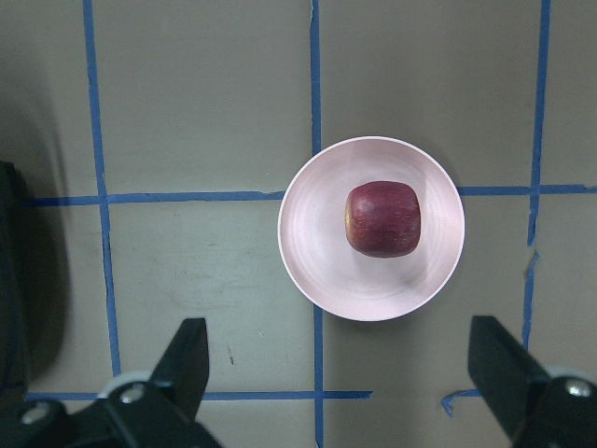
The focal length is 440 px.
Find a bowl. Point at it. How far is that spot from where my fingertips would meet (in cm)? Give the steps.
Where the fingertips would meet: at (337, 328), depth ≈ 15.9 cm
Bowl: at (357, 287), depth ≈ 49.2 cm
Ahead = object depth - fingertip depth = 49.2 - 15.9 = 33.3 cm
Right of the fingertips ≈ 4.7 cm
Down from the fingertips ≈ 3.4 cm
Total distance = sqrt(ahead^2 + right^2 + down^2) = sqrt(33.3^2 + 4.7^2 + 3.4^2) = 33.8 cm
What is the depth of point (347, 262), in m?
0.490
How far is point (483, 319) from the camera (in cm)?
13.8
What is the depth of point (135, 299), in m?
0.506
